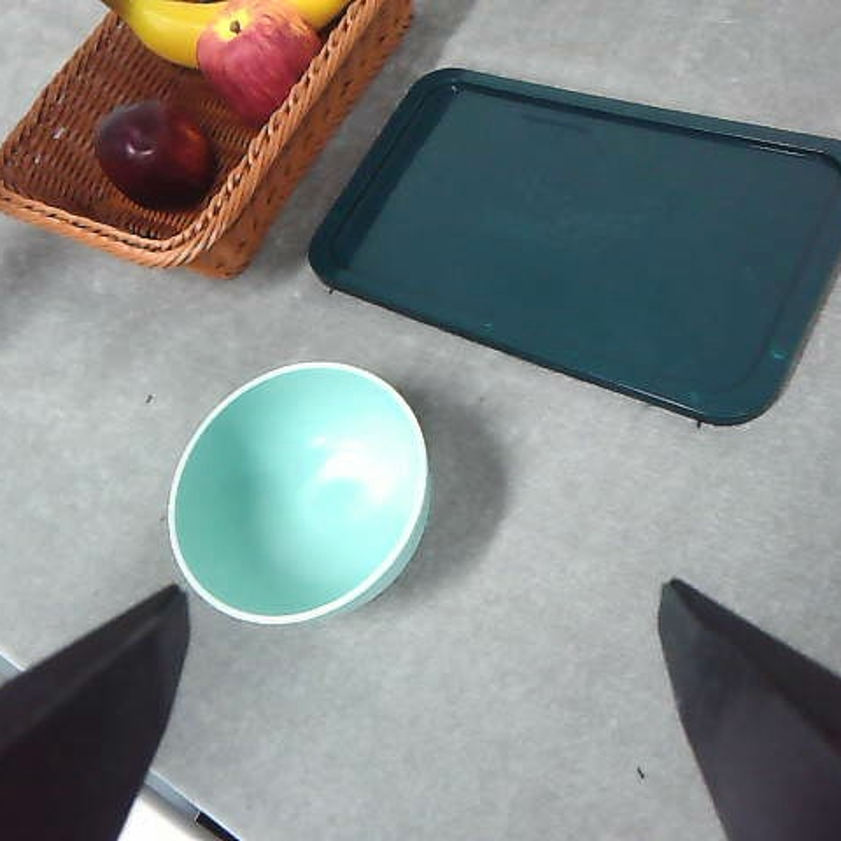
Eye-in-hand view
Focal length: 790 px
1. Which ways, and how much each, should the gripper shift so its fingertips land on the flat dark teal rectangular tray near x=594, y=239? Reply in plain English.
Along the gripper's own axes, the flat dark teal rectangular tray near x=594, y=239 is offset from the fingertips by 0.089 metres right, 0.010 metres up and 0.315 metres forward.
2. Give the lateral move that would center the gripper on the round mint-green ceramic bowl near x=300, y=494. Reply in plain English.
I need to move sideways to line up with the round mint-green ceramic bowl near x=300, y=494, and the move is 0.062 metres left.
3. With 0.1 metres more along my pointing direction, would I still be short of the round mint-green ceramic bowl near x=300, y=494? True or false?
True.
